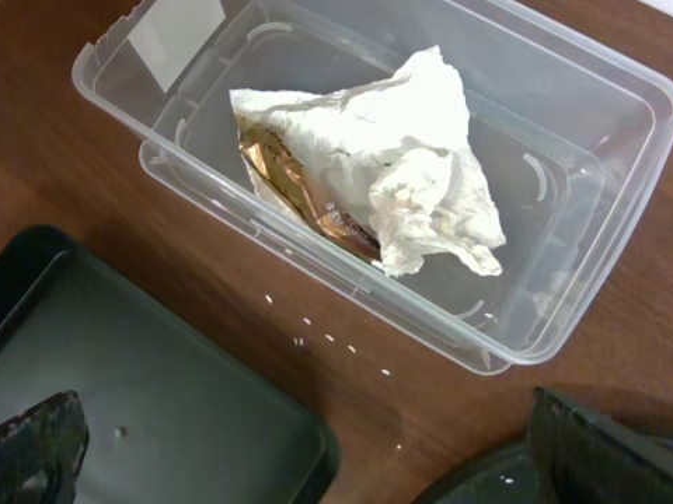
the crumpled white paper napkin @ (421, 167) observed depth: 332 millimeters
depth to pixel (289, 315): 336 millimeters
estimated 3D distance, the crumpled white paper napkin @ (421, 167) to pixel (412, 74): 75 millimeters
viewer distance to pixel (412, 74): 348 millimeters
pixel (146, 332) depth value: 331 millimeters
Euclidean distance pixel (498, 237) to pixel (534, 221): 39 millimeters
